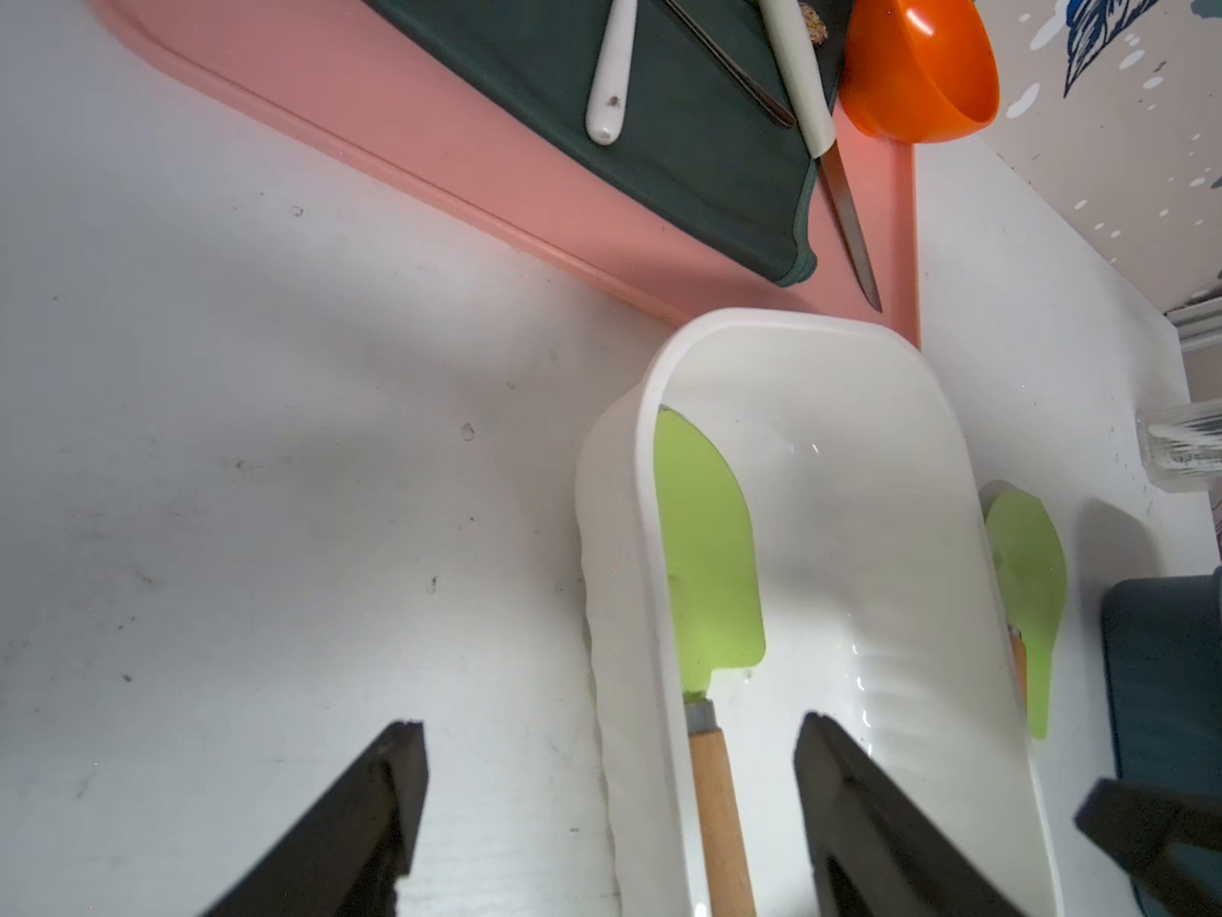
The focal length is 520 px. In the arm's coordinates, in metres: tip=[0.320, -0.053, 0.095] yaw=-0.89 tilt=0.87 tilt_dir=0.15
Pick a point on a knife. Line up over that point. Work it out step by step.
Knife: pixel (792, 46)
Going straight down, the gripper lands at: (481, 676)
Offset right in the image ≈ 0.148 m
Offset up in the image ≈ 0.297 m
Image right, in the arm's axes = (cos(yaw), sin(yaw)) = (cos(-0.89), sin(-0.89)) = (0.629, -0.777)
Image up, in the arm's axes = (-sin(yaw), cos(yaw)) = (0.777, 0.629)
Move = offset right × image right + offset up × image up = 0.148 × (0.629, -0.777) + 0.297 × (0.777, 0.629) = (0.324, 0.072) m
Target = tip + move = (0.320, -0.053) + (0.324, 0.072) = (0.644, 0.019) m
Distance to move = √(0.324² + 0.072²) = 0.332 m
Already lined up (within 0.02 m)? 0.332 ≥ 0.02, so no
